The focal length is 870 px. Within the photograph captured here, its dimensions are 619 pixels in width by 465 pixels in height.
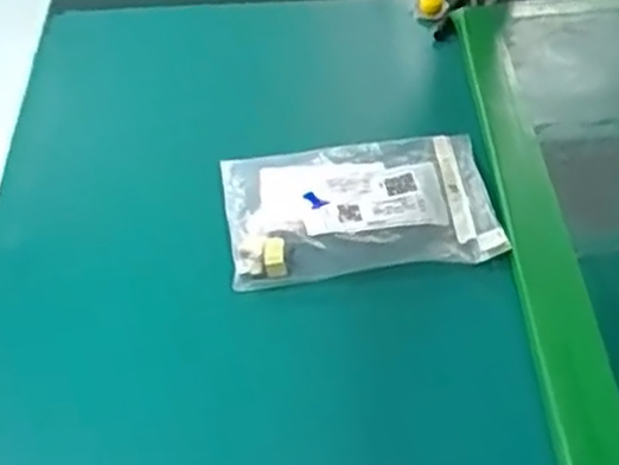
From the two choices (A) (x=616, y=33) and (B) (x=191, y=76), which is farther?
(B) (x=191, y=76)

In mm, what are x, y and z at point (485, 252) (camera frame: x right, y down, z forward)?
(93, 10, 458)

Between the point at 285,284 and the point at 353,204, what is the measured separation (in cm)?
5.9

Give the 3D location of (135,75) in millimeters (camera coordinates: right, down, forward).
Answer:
(-131, -118, 660)

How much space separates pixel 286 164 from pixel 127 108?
255 mm

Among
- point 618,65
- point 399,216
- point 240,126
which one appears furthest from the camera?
point 240,126

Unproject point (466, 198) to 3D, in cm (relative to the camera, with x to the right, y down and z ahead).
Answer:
(8.6, -1.8, 47.2)

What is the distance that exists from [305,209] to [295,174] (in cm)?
2.5

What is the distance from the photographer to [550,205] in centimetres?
45.3

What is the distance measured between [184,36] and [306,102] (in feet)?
0.479

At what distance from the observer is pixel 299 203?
0.467 meters

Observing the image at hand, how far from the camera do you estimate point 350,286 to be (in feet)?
1.480

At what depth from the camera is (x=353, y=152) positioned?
49.5cm

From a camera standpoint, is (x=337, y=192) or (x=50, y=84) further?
(x=50, y=84)

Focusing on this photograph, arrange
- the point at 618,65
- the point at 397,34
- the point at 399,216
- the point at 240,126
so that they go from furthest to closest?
1. the point at 240,126
2. the point at 397,34
3. the point at 618,65
4. the point at 399,216

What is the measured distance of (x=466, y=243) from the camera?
460mm

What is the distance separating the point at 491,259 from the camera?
1.488 ft

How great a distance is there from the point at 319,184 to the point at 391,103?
0.865ft

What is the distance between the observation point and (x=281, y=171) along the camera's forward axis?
484 millimetres

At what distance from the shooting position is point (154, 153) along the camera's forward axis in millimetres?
748

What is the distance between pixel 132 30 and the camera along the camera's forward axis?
60.1cm

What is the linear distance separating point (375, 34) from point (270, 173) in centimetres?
19.2
